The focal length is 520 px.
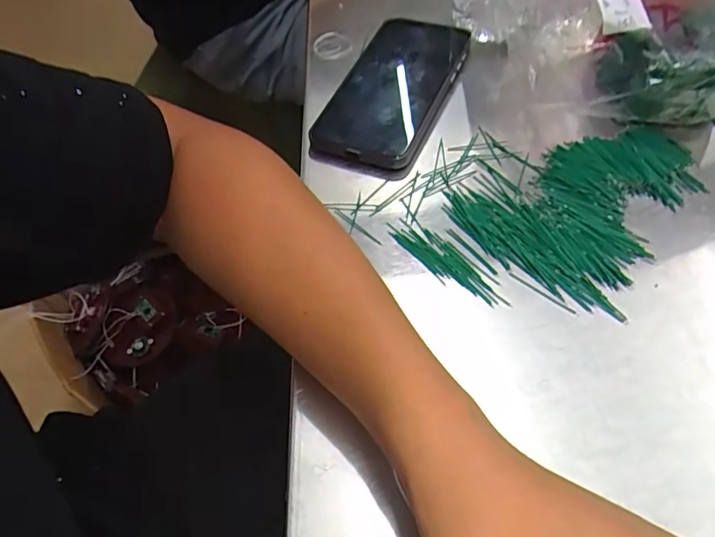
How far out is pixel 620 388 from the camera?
0.892ft

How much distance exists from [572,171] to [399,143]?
0.386 feet

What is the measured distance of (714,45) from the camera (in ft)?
1.111

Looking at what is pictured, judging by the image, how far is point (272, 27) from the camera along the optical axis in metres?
0.751

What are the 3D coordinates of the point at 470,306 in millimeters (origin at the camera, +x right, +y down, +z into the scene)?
(66, 22, 304)

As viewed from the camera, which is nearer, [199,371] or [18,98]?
[18,98]

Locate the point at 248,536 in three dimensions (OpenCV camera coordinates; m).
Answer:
(-0.101, 0.248, 0.483)

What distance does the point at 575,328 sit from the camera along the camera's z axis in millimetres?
292

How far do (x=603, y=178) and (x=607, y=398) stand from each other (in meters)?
0.146

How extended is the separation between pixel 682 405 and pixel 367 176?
0.234 meters

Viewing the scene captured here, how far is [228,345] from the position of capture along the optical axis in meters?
0.785

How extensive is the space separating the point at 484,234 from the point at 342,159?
119 mm

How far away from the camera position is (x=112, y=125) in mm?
274

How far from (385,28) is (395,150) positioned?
141 millimetres

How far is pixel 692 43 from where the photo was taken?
33.9 centimetres

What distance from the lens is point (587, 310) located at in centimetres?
29.9

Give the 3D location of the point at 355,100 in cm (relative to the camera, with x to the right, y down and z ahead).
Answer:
(-0.1, -13.0, 40.4)

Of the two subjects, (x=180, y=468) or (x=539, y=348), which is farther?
(x=180, y=468)

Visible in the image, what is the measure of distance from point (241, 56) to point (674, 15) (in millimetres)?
598

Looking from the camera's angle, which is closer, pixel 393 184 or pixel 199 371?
pixel 393 184

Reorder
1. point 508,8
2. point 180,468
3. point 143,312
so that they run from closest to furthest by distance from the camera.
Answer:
point 508,8 < point 180,468 < point 143,312

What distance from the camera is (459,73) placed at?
422 mm

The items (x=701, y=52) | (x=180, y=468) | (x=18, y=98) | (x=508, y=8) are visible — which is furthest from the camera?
(x=180, y=468)
